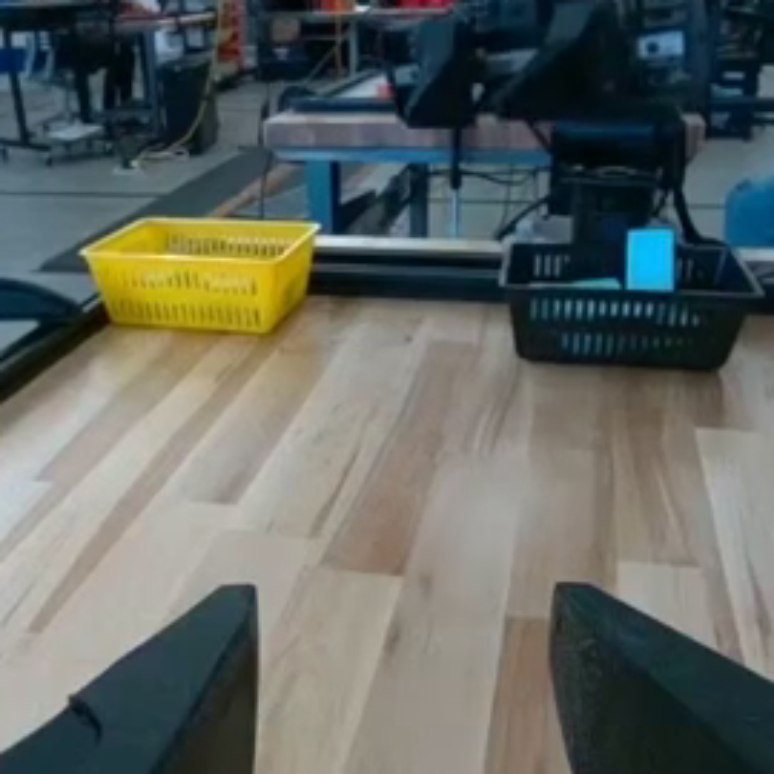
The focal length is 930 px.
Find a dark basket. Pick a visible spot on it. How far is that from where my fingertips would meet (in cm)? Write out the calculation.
Where the fingertips would meet: pixel (419, 632), depth ≈ 11.0 cm
Dark basket: pixel (577, 328), depth ≈ 57.8 cm
Forward = object depth - fingertip depth = 57.8 - 11.0 = 46.8 cm
Right of the fingertips ≈ 14.2 cm
Down from the fingertips ≈ -10.8 cm
Distance = sqrt(forward^2 + right^2 + down^2) = sqrt(46.8^2 + 14.2^2 + (-10.8)^2) = 50.1 cm
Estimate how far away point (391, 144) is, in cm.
87.9
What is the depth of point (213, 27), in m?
4.782
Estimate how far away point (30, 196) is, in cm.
461.9
